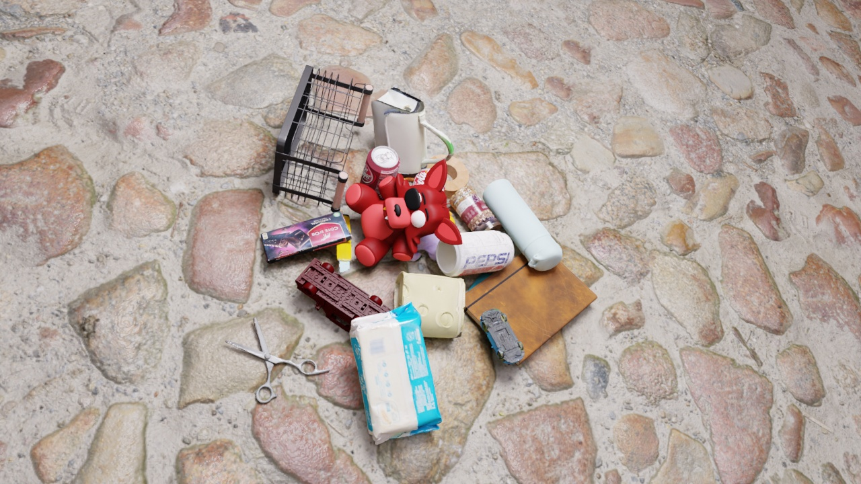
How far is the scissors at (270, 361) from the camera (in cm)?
100.0
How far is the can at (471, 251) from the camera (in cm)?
114.9
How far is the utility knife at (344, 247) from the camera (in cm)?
111.3
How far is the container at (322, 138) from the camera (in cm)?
116.3
